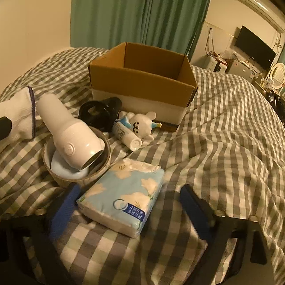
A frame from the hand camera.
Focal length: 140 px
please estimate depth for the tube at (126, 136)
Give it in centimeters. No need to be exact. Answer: about 18 centimeters
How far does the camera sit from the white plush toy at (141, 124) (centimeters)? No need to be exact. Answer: about 23 centimeters
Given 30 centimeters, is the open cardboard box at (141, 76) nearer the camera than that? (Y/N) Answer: Y
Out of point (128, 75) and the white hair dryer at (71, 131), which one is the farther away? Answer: point (128, 75)
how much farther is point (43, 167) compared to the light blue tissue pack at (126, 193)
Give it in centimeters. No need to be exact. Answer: about 3 centimeters
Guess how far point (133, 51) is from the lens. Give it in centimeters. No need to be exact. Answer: about 33 centimeters
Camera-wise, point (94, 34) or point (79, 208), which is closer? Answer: point (79, 208)
